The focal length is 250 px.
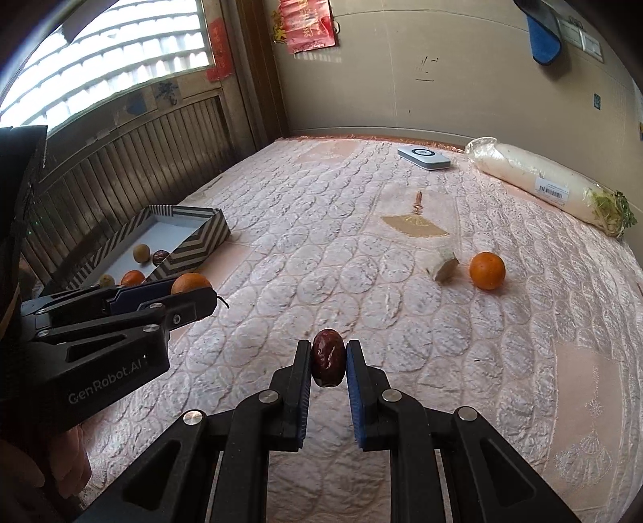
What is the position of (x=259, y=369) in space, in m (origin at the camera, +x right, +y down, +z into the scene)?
(-0.044, 0.058, 0.160)

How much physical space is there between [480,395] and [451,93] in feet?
2.379

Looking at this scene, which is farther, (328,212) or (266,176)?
(266,176)

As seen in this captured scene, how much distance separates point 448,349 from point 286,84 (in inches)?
34.61

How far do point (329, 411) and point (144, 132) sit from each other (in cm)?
62.4

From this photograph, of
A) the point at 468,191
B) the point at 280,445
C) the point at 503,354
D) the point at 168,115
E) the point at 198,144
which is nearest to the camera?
the point at 280,445

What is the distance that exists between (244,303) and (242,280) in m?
0.030

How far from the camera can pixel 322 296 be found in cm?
19.7

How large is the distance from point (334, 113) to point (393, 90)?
207 mm

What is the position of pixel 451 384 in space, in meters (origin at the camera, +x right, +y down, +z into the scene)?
(0.081, 0.062, 0.133)

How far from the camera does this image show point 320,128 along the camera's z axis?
2.311ft

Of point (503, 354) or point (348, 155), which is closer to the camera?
point (503, 354)

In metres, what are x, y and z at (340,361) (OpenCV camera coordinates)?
(0.008, 0.035, 0.109)

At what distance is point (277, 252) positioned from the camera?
0.247 meters

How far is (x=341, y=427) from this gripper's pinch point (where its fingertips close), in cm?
4.7

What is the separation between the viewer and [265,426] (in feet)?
0.219

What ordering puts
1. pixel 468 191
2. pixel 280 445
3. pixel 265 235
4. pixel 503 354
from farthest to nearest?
pixel 468 191 > pixel 265 235 > pixel 503 354 > pixel 280 445

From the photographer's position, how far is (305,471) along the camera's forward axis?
0.110 meters

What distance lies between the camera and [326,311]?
0.615 ft

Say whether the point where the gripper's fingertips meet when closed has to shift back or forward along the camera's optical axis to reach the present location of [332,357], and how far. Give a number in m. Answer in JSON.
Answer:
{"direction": "back", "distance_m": 0.020}

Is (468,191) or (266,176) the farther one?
(266,176)

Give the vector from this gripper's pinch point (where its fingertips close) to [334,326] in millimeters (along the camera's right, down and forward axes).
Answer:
(7, -7, 48)

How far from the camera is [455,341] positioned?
152mm

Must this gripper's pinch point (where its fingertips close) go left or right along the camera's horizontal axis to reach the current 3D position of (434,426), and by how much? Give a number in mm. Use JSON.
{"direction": "right", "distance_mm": 35}

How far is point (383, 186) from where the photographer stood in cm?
31.9

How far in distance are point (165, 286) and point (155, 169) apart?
0.482m

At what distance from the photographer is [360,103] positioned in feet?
1.946
